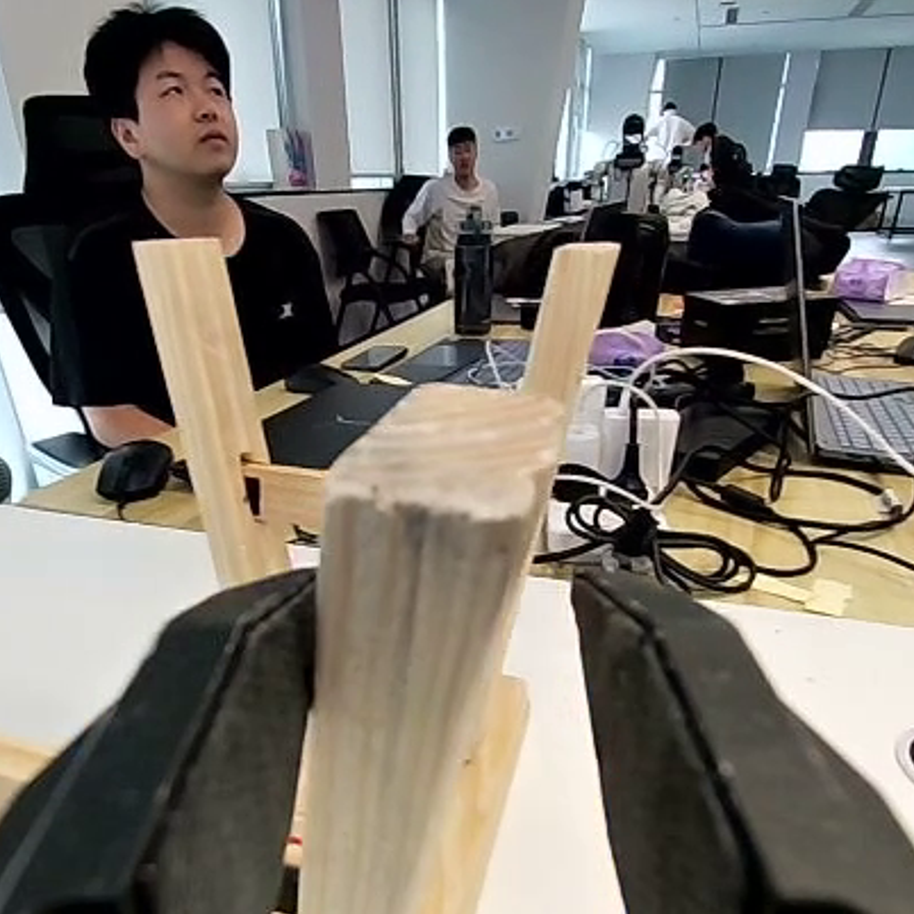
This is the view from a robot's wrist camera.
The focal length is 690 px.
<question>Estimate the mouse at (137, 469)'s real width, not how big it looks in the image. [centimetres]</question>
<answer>Probably around 6.0cm.</answer>
